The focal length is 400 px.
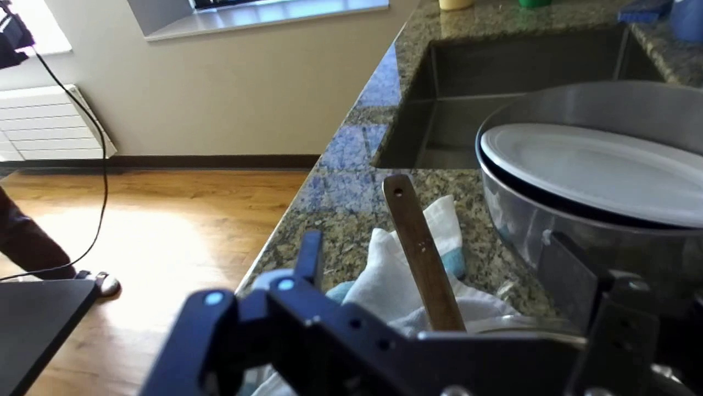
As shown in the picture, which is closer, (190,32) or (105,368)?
(105,368)

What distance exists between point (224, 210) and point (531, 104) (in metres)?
2.076

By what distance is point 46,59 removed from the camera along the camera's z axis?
7.937 ft

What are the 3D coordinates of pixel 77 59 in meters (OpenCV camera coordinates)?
(-1.617, -0.817, 2.357)

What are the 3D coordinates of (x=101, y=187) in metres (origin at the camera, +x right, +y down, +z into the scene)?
(-1.716, -0.080, 2.735)

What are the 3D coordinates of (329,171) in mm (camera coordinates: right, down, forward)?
(-35, -39, 574)

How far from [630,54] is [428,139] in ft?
1.437

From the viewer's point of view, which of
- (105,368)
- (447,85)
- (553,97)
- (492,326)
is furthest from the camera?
(105,368)

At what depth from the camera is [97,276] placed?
1.892m

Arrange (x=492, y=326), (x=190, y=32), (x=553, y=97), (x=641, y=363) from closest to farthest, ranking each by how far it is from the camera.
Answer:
1. (x=641, y=363)
2. (x=492, y=326)
3. (x=553, y=97)
4. (x=190, y=32)

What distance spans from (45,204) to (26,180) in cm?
58.8

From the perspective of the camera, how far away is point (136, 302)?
1.792m

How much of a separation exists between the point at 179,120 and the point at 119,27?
561 millimetres

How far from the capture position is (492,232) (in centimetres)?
41.5

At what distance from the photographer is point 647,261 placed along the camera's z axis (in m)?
0.233

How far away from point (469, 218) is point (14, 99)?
321.1cm

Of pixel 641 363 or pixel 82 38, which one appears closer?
pixel 641 363

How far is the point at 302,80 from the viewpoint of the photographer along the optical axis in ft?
6.634

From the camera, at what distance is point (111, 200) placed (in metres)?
2.560

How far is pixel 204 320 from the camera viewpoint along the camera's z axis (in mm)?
98

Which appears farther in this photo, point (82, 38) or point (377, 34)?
point (82, 38)

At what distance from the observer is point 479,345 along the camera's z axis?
93 millimetres

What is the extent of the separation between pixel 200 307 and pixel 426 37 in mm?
1006
